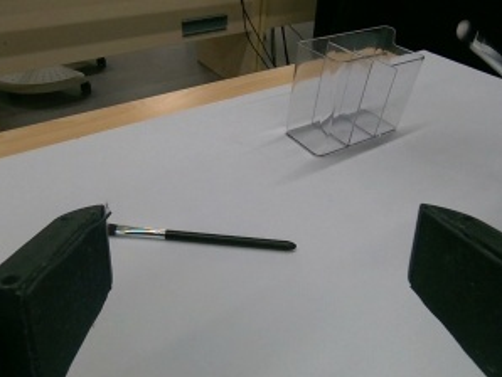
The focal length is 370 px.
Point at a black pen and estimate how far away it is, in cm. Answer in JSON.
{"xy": [122, 231], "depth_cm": 29.8}
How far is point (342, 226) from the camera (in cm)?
30.8
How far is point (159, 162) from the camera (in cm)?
37.2
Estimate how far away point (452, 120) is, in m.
0.450
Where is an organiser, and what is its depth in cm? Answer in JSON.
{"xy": [354, 69], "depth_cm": 33.2}
